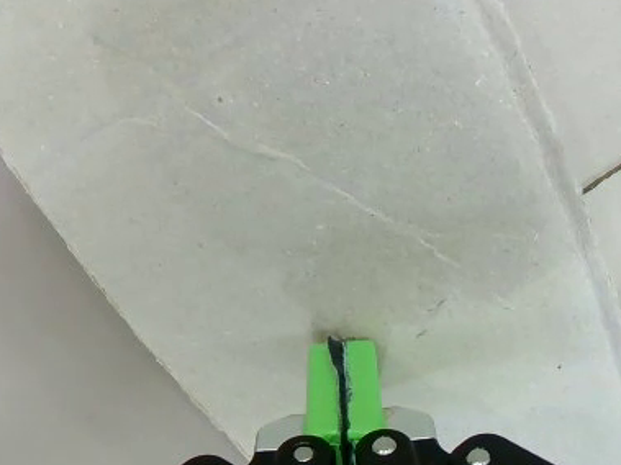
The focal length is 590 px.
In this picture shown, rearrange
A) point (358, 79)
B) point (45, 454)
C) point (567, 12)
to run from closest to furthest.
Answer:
point (358, 79), point (567, 12), point (45, 454)

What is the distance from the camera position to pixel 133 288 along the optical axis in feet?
0.480

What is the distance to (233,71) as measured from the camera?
0.116 metres

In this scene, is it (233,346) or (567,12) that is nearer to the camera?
(233,346)

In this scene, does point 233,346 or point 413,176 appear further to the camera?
point 233,346

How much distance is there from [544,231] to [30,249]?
0.178m

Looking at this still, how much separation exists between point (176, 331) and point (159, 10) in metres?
0.081

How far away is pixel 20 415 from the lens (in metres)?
0.233

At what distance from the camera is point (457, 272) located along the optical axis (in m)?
0.130

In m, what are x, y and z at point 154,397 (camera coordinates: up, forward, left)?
(-0.070, 0.239, 0.066)

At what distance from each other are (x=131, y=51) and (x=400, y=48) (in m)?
0.055

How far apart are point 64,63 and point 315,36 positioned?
57 millimetres

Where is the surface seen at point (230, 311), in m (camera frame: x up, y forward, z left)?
(-0.020, 0.144, 0.020)

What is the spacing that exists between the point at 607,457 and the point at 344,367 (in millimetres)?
93

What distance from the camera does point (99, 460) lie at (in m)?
0.248

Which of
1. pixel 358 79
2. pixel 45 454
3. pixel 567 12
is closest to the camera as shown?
pixel 358 79

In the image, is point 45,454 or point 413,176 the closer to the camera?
point 413,176

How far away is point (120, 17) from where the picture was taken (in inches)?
4.47

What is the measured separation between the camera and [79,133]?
12.8 cm

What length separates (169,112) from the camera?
122 mm

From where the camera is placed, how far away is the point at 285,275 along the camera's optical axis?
0.137 m

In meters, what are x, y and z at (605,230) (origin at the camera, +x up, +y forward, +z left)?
(0.000, 0.243, -0.131)

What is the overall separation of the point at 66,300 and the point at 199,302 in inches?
3.89
